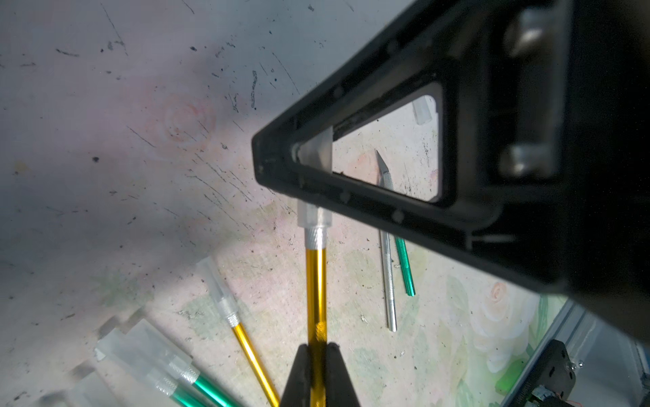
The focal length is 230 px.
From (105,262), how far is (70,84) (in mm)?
97

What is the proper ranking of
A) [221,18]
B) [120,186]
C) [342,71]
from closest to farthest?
[342,71]
[120,186]
[221,18]

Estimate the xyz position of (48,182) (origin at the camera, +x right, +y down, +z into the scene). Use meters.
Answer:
(-0.148, -0.017, 0.125)

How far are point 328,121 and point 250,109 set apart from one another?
12.6 centimetres

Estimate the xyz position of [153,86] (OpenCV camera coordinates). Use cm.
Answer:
(-10.5, -7.7, 14.5)

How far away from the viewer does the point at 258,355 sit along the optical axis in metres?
0.17

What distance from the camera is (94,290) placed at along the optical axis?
0.430 feet

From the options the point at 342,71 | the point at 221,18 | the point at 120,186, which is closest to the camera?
the point at 342,71

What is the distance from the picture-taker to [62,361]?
0.12 metres

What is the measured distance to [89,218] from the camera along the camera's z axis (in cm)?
13.1

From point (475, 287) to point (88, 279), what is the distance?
342 mm

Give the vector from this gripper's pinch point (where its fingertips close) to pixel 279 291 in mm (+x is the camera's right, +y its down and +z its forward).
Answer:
(-29, 3, 78)

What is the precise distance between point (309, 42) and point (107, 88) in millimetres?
144

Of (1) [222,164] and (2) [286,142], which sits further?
(1) [222,164]

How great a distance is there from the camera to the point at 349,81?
0.195 feet

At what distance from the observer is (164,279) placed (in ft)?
0.47

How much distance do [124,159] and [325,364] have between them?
0.511 ft

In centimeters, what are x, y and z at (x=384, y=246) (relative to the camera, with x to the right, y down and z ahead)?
(6.0, 2.6, 20.7)

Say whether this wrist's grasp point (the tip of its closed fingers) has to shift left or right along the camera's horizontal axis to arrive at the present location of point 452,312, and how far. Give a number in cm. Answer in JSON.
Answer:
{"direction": "right", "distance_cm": 14.4}

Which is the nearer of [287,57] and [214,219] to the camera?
[214,219]

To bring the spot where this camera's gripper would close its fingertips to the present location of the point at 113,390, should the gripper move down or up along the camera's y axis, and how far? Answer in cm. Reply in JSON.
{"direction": "down", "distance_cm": 4.5}

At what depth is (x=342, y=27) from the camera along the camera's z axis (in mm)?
202

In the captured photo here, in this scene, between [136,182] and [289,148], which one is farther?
[136,182]

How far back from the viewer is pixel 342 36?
0.20 meters

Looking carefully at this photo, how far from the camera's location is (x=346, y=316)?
0.640 feet

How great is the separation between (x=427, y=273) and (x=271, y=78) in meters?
0.22

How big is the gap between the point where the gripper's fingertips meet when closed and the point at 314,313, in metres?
0.03
